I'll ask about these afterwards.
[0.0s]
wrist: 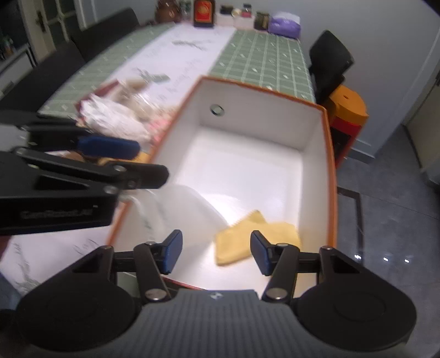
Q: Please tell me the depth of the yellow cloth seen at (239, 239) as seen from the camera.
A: roughly 28.7cm
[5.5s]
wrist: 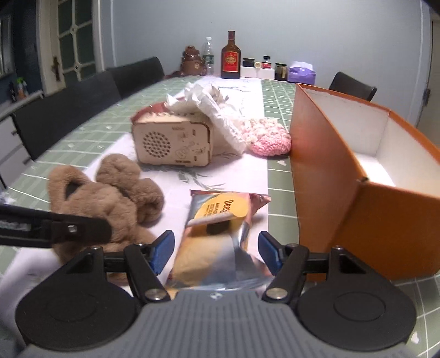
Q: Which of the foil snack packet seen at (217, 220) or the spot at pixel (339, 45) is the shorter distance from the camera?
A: the foil snack packet seen at (217, 220)
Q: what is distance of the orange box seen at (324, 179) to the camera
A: roughly 15.7cm
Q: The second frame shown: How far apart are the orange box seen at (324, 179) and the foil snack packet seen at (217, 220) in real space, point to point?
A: roughly 9.7cm
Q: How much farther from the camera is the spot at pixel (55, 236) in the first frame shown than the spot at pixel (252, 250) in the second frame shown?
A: 7.4cm
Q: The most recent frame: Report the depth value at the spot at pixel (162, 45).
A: roughly 99.8cm
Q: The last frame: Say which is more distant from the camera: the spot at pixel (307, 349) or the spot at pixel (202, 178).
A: the spot at pixel (202, 178)
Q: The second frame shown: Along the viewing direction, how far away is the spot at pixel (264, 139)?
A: roughly 32.5cm
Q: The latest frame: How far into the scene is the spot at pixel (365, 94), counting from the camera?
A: roughly 52.7cm
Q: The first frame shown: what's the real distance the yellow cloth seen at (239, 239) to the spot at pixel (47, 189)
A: roughly 25.6cm
